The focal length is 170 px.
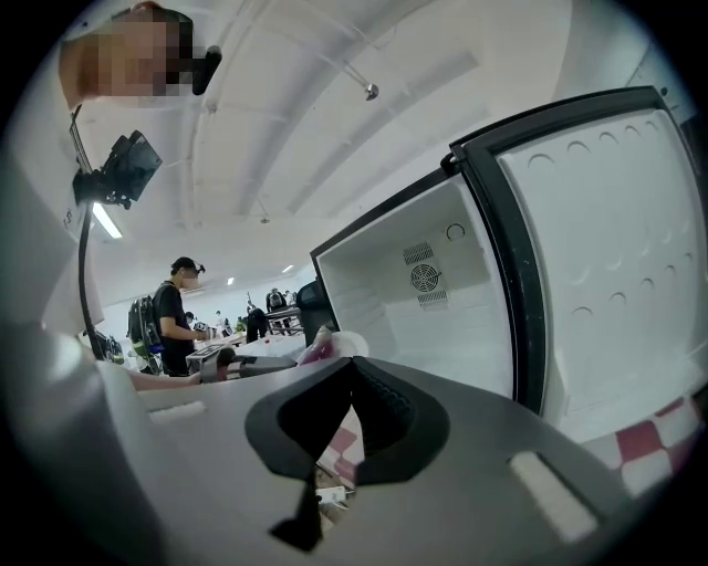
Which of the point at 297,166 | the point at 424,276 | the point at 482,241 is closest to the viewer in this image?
the point at 482,241

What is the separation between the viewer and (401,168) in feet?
12.089

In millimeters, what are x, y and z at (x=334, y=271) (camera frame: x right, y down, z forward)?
(-56, -26, 471)

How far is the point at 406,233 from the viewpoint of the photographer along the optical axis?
41.8cm

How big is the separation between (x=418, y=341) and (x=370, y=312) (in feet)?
0.639

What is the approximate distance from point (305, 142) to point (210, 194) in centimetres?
212.8

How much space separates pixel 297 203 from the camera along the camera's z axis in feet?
12.944

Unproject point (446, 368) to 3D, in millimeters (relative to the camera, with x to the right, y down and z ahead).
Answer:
(260, 250, 405)

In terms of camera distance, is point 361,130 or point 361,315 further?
point 361,130

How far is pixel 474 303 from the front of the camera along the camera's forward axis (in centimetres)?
38.9

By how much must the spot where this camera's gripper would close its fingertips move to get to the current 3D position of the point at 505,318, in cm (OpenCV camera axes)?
(21.9, 0.1, 7.8)

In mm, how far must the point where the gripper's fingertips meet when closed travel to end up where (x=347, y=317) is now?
366

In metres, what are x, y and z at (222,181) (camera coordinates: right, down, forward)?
(-2.479, -1.866, 2.400)

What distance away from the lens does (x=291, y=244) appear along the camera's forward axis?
453.5 centimetres

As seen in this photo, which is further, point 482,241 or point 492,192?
point 482,241

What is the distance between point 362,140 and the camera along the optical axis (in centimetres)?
264.1

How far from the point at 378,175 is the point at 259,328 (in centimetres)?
425.7

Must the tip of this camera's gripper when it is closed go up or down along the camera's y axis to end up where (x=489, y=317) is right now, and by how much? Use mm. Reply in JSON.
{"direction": "down", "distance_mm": 45}

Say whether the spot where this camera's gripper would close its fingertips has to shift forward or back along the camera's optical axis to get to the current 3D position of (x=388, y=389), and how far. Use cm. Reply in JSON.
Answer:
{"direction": "back", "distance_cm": 3.5}

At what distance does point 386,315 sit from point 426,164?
4388 mm

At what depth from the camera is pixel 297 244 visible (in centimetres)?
459.5

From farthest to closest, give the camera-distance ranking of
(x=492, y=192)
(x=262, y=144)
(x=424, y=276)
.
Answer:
(x=262, y=144) → (x=424, y=276) → (x=492, y=192)

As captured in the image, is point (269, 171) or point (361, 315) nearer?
point (361, 315)

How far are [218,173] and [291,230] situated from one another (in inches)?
97.68

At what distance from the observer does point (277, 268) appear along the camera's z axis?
4.815 metres

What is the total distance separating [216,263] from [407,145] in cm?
564.0

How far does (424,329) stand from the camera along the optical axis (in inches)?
19.90
